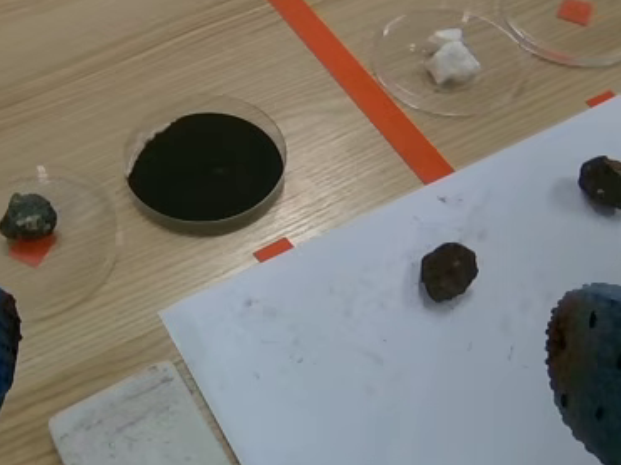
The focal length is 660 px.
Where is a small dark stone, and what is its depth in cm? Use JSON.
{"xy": [447, 268], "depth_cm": 30.9}
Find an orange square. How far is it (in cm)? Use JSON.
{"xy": [574, 9], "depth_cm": 41.3}
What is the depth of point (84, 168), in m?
0.368
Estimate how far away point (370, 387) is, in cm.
30.1
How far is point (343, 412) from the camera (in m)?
0.295
